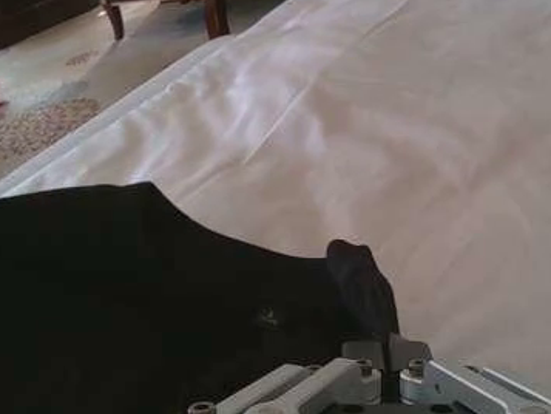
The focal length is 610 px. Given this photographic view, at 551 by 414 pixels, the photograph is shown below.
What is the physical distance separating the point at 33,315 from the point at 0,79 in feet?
12.602

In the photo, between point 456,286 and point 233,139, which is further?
point 233,139

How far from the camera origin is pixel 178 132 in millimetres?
687

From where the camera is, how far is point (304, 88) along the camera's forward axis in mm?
641

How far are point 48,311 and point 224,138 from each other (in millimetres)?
339

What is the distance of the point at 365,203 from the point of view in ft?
1.468

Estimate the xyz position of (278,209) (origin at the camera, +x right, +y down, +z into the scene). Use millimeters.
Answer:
(3, 2, 472)

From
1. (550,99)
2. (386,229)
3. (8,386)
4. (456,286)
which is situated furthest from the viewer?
(550,99)

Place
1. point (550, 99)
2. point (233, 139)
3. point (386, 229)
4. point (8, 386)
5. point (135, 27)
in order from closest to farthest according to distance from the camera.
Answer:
point (8, 386)
point (386, 229)
point (550, 99)
point (233, 139)
point (135, 27)

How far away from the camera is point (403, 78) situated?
0.606 meters

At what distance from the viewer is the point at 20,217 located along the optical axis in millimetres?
319

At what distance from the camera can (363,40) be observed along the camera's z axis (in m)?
0.715

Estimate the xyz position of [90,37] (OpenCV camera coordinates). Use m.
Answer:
(-1.178, -1.090, 4.072)

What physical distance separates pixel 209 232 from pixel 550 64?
0.383m

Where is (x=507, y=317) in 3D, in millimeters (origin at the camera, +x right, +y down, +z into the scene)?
(127, 61, 319)

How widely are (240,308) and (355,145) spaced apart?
0.780ft

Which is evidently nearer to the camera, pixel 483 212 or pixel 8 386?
pixel 8 386

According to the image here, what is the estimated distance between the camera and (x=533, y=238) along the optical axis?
361 millimetres

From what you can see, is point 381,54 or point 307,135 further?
point 381,54

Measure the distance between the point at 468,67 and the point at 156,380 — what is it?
439mm

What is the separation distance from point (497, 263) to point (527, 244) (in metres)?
0.024

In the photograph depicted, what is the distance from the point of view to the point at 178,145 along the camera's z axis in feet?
2.122

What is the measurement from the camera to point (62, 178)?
66.1cm
